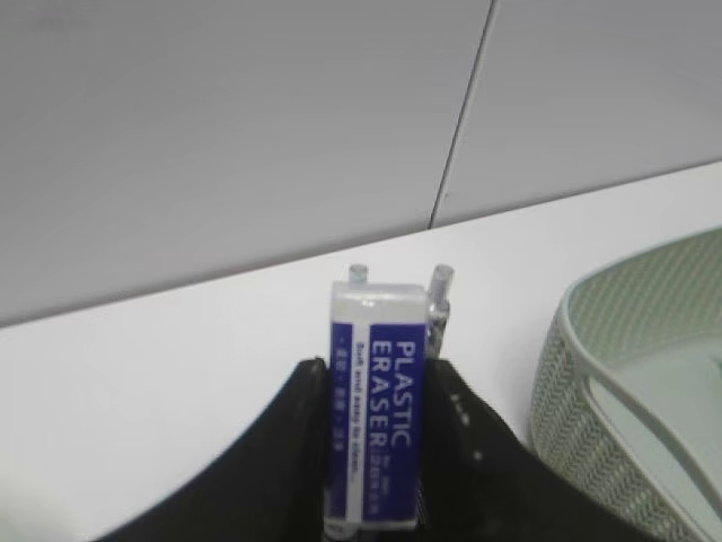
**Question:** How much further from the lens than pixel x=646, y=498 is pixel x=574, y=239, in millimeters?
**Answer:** 233 mm

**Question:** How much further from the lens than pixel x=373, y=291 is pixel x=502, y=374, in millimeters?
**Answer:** 203 mm

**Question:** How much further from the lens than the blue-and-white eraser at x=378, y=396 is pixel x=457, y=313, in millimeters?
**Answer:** 235 mm

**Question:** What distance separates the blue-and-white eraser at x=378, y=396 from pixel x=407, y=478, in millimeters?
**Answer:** 18 mm

